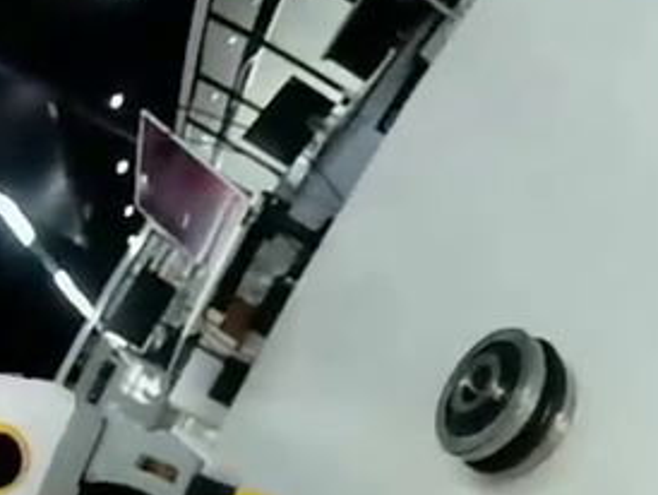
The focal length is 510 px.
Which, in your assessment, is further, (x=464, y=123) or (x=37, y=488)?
(x=464, y=123)

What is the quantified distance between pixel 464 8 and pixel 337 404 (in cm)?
249.7

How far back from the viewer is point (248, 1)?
379.9 cm

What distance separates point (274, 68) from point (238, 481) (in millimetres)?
4423

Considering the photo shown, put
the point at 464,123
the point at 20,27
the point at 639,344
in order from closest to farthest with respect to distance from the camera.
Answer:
the point at 639,344
the point at 464,123
the point at 20,27

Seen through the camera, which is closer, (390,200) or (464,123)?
(464,123)

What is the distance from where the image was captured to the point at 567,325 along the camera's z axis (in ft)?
0.49

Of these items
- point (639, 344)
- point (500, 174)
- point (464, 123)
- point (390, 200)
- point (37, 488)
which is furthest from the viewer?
point (390, 200)

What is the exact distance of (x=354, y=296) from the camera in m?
0.40

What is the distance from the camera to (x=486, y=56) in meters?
0.52

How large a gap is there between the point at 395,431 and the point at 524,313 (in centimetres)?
7.7

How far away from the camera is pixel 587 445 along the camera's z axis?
110 mm

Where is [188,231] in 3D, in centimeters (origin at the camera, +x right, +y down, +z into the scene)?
(-27.7, -3.8, 98.6)

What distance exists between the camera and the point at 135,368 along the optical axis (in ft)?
16.78

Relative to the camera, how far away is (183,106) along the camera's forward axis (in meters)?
5.06

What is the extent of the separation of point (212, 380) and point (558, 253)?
4.13 meters

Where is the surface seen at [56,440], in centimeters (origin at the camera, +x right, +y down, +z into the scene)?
(-10.5, 6.7, 16.2)

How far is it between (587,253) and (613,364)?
0.05m

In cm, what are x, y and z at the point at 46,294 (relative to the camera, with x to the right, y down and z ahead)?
(-278.7, 32.9, 447.9)

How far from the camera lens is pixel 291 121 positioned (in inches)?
113.07

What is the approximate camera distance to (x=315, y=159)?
2481 mm

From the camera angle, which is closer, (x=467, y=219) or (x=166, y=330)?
(x=467, y=219)

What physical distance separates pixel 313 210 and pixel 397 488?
242.4 cm
